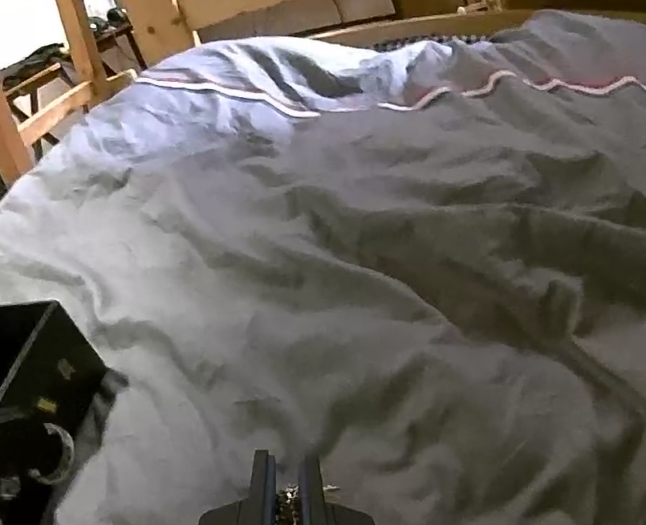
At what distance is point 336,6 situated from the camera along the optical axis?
1.850 meters

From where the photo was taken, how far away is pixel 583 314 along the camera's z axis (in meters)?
0.231

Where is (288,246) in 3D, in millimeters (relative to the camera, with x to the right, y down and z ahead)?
(-22, -11, 323)

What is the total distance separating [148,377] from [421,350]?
0.540 feet

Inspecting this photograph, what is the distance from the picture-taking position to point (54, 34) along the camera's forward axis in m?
2.024

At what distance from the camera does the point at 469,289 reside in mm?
266

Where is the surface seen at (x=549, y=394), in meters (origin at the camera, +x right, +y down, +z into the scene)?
(0.106, 0.057, 0.208)

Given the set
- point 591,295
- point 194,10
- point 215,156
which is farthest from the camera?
point 194,10

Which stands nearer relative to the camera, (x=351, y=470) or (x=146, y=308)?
(x=351, y=470)

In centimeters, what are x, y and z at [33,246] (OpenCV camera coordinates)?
(-26.3, -2.4, 40.1)

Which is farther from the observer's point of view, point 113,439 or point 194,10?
point 194,10

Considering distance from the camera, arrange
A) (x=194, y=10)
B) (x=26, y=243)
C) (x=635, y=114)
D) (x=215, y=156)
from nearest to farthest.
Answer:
(x=635, y=114) < (x=26, y=243) < (x=215, y=156) < (x=194, y=10)

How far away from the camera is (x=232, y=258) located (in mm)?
336

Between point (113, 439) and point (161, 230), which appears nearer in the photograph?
point (113, 439)

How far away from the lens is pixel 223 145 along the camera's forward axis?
0.497 metres

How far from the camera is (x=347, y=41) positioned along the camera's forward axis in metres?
0.766

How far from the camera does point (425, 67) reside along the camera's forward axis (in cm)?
54.1

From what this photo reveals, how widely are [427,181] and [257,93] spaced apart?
28.3cm

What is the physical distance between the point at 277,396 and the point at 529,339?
0.447 feet

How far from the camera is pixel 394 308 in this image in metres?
0.270

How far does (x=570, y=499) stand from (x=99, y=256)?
375 millimetres

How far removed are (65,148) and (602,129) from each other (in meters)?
0.518

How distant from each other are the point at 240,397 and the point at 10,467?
14.5 cm
